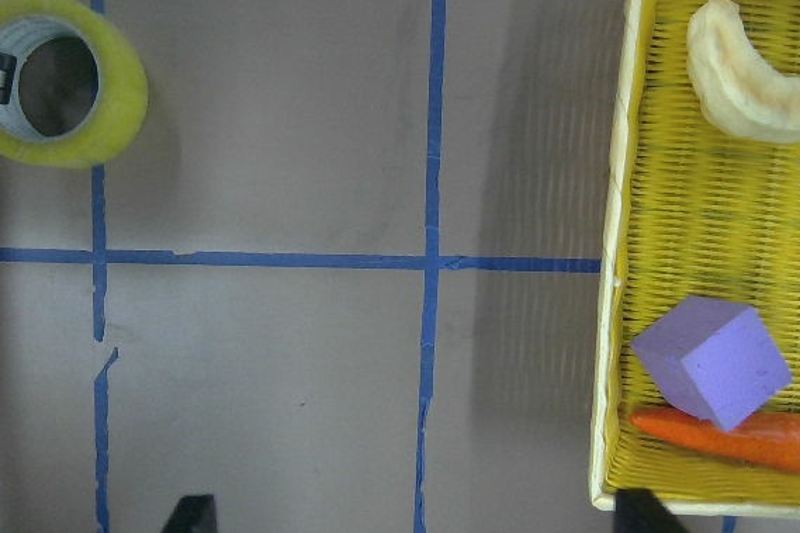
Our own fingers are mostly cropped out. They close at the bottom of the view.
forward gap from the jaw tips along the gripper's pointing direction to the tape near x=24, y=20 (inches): 11.0
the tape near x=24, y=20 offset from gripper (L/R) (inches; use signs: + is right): -9.2
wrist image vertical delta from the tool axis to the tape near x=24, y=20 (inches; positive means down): -7.6
